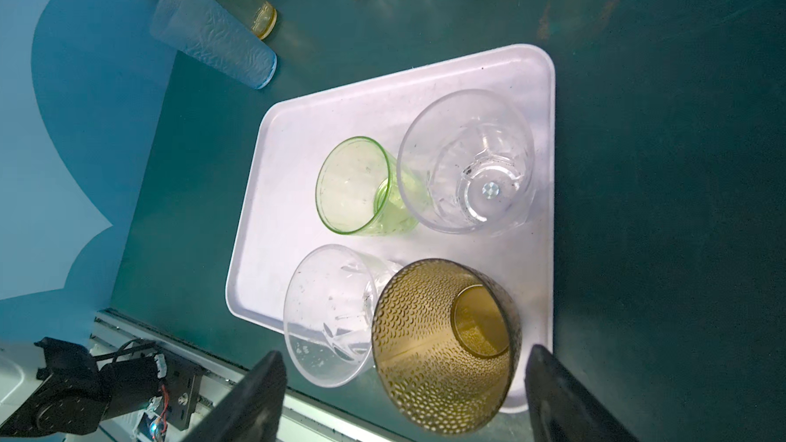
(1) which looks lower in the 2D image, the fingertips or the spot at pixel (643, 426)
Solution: the spot at pixel (643, 426)
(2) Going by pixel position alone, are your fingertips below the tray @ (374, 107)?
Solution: yep
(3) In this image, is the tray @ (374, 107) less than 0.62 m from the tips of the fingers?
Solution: yep
